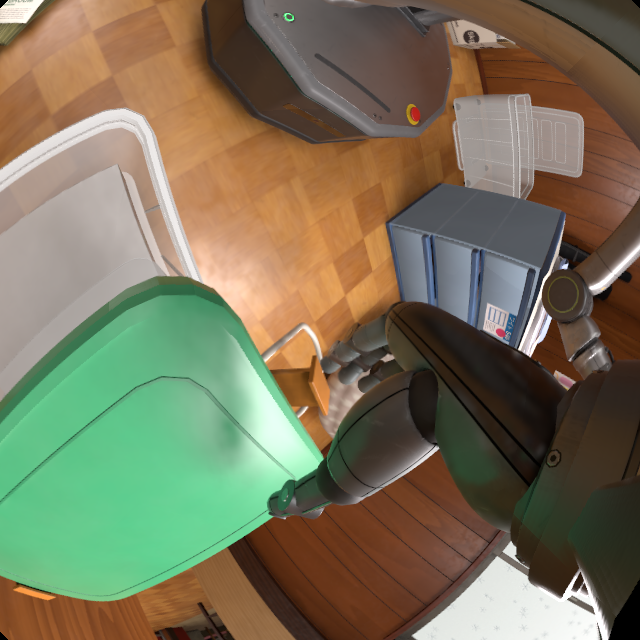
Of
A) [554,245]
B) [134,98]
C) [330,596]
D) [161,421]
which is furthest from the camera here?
[330,596]

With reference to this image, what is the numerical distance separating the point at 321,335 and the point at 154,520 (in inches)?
31.16

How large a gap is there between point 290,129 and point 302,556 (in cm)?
153.7

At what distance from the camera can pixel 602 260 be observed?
11.06 inches

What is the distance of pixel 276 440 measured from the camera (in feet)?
0.57

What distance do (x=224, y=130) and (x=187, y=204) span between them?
0.599 feet

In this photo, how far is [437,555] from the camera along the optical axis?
2.392ft

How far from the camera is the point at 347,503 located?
9.7 cm

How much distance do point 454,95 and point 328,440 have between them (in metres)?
1.80

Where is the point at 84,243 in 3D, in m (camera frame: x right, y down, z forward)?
(-0.262, -0.085, 0.210)

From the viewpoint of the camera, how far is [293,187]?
61.9cm

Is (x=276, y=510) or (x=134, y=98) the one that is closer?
(x=276, y=510)

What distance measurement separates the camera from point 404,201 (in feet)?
2.94

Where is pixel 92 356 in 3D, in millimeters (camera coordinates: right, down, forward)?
(-91, 15, 80)

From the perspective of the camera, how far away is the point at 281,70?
10.76 inches

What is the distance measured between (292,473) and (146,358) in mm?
170

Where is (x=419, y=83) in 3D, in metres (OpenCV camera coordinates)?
(0.214, -0.508, 0.391)

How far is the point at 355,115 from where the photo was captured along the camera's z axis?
13.95 inches

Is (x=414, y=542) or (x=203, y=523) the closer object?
(x=203, y=523)

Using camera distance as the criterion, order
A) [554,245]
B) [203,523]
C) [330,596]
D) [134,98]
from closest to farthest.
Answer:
[203,523] → [134,98] → [554,245] → [330,596]

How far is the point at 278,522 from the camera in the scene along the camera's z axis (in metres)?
1.04

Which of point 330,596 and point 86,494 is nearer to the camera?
point 86,494

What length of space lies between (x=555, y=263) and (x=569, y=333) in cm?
44.9
